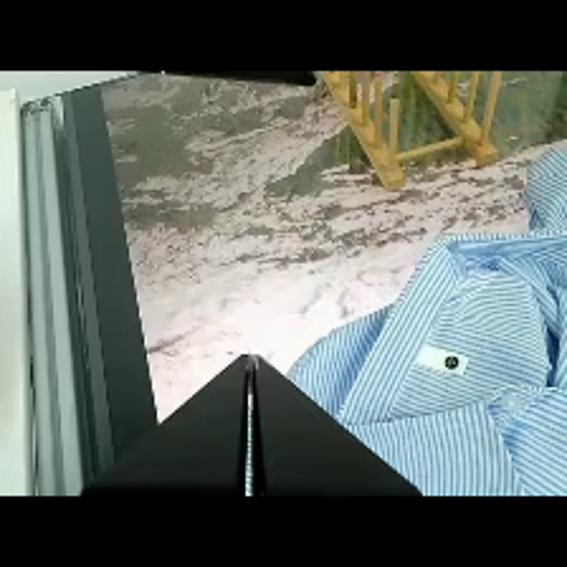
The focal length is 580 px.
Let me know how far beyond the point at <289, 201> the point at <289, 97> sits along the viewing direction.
125 mm behind.
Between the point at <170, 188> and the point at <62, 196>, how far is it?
Best guess: 147 mm.
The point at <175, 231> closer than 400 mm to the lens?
no
